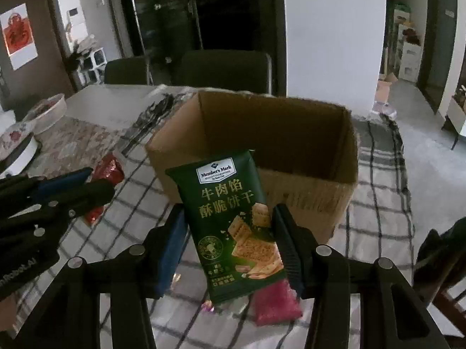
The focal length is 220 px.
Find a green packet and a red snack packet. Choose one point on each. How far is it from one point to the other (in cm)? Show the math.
Green packet: pixel (227, 213), depth ~ 11.0 cm
Red snack packet: pixel (109, 168), depth ~ 13.7 cm
Offset across the image ~ 8.6 cm
Depth offset = 13.7 - 11.0 = 2.7 cm
Distance = sqrt(offset across the image**2 + depth offset**2) = sqrt(8.6**2 + 2.7**2) = 9.0 cm
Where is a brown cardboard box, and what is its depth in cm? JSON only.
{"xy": [304, 142], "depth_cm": 32.0}
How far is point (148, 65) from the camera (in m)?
0.835
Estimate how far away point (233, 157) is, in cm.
11.7
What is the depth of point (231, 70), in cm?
70.5
